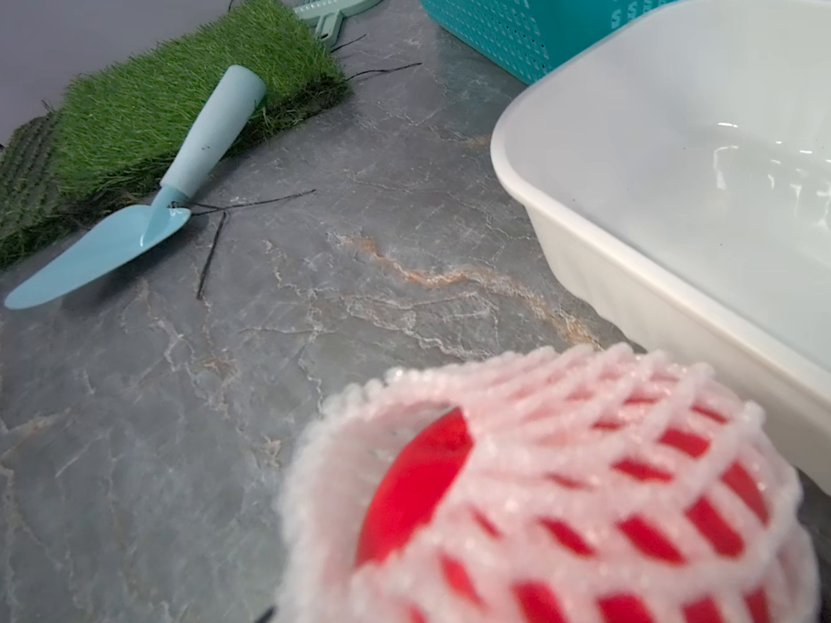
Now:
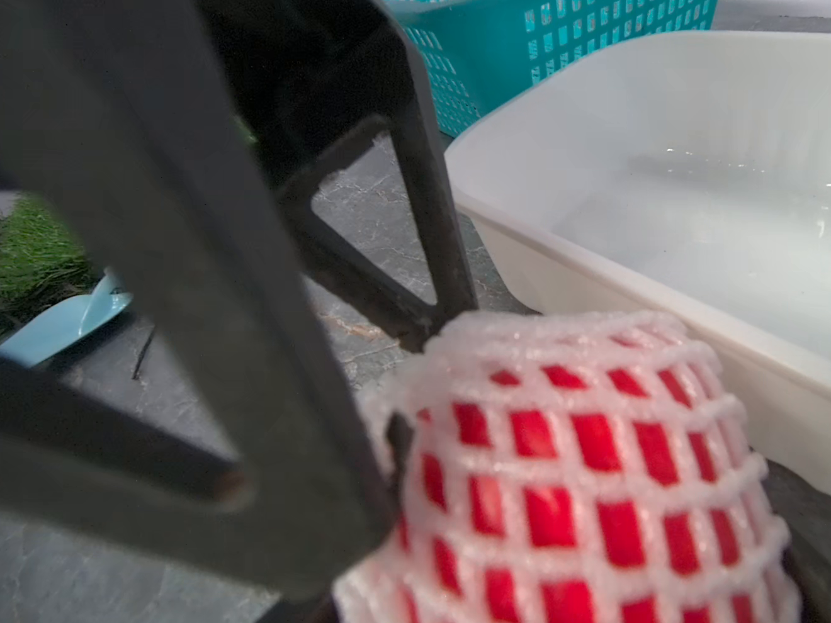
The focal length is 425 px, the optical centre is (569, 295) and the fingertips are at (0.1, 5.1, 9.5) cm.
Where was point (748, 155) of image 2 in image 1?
[817, 142]
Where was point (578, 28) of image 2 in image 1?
out of view
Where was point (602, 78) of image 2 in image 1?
[671, 37]
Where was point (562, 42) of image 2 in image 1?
out of view
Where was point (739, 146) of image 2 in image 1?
[808, 133]
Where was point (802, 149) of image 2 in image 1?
out of view
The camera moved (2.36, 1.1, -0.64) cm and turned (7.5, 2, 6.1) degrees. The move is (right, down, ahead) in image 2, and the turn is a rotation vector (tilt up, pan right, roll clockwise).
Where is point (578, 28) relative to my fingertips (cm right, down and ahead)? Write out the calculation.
Same point in image 1: out of view, so can't triangulate
Estimated depth ≈ 24.1 cm
Right of the camera ≈ 0.5 cm
Down from the camera ≈ -14.1 cm
Offset = (right, down, depth) - fingertips = (0.5, -14.1, 24.1) - (0.1, 5.1, 9.5) = (0.4, -19.2, 14.6) cm
Is that point where the fingertips would close? no
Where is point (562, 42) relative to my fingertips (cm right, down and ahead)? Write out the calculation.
Same point in image 1: out of view, so can't triangulate
Estimated depth ≈ 24.0 cm
Right of the camera ≈ -0.4 cm
Down from the camera ≈ -13.3 cm
Offset = (right, down, depth) - fingertips = (-0.4, -13.3, 24.0) - (0.1, 5.1, 9.5) = (-0.5, -18.4, 14.5) cm
Is that point where the fingertips would close? no
